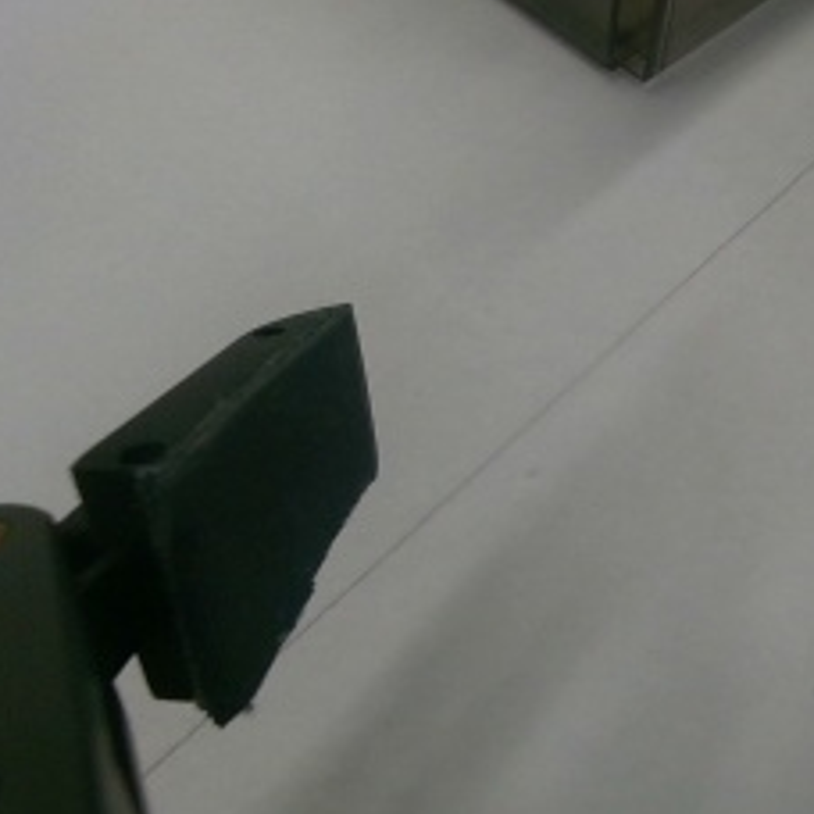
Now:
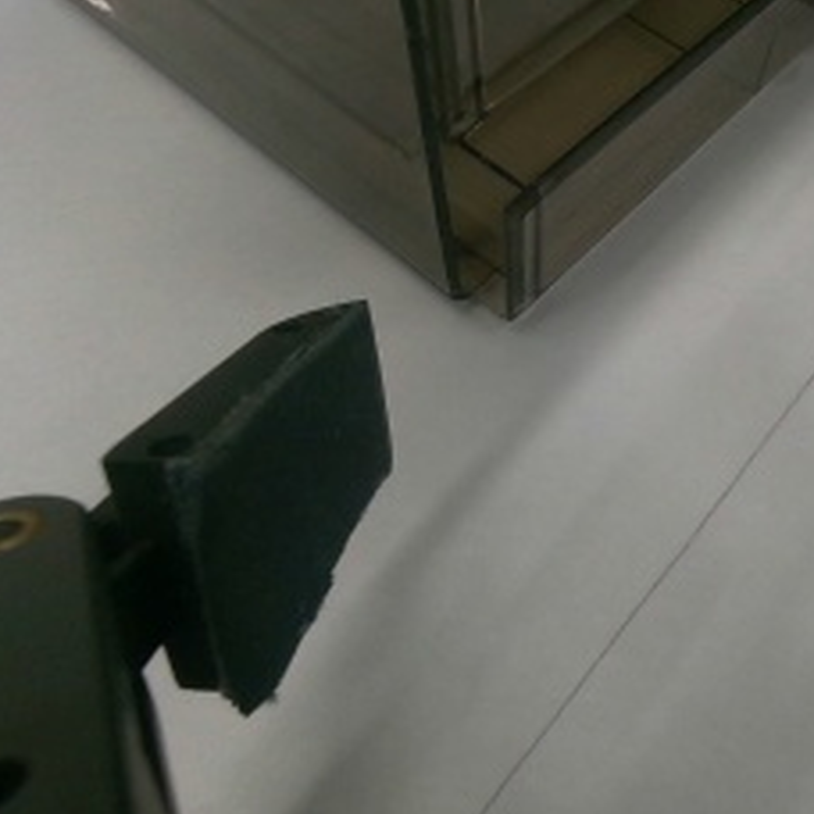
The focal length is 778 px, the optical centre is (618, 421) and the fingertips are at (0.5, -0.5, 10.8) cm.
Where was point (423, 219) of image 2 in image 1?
[592, 16]
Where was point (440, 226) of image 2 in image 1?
[612, 20]
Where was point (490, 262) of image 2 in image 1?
[636, 47]
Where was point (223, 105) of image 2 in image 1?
out of view
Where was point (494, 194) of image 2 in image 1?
[648, 1]
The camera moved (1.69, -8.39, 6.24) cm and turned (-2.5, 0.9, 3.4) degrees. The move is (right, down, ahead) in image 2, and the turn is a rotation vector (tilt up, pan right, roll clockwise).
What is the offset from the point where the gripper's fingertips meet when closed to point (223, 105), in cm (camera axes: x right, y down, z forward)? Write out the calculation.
Match in image 1: out of view, so can't triangulate
Estimated depth: about 14.8 cm
Right of the camera = (x - centre x) * depth / focal length = (223 - 618) * 14.8 / 778 = -7.5 cm
Down from the camera = (y - centre y) * depth / focal length = (105 - 421) * 14.8 / 778 = -6.0 cm
Offset = (right, down, depth) - fingertips = (-7.5, -6.0, 14.8) - (0.5, -0.5, 10.8) = (-8.0, -5.5, 4.0) cm
Between the fingers? no
